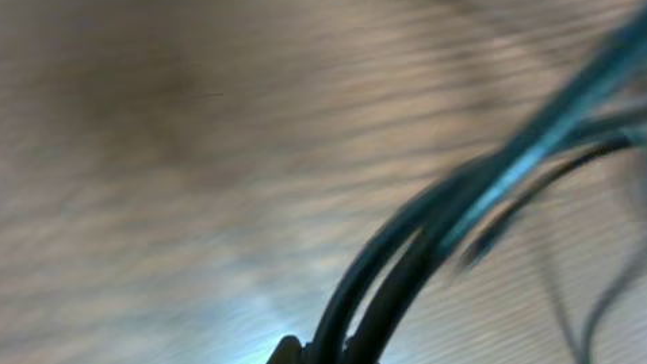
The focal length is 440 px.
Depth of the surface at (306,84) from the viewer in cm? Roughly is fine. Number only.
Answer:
20
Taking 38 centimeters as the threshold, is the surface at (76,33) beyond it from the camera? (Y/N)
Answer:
N
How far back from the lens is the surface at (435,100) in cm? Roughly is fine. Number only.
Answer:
22
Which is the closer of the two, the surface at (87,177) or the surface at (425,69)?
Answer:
surface at (87,177)
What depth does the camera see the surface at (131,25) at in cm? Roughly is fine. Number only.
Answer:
19
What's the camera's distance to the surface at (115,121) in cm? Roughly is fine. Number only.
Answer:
18
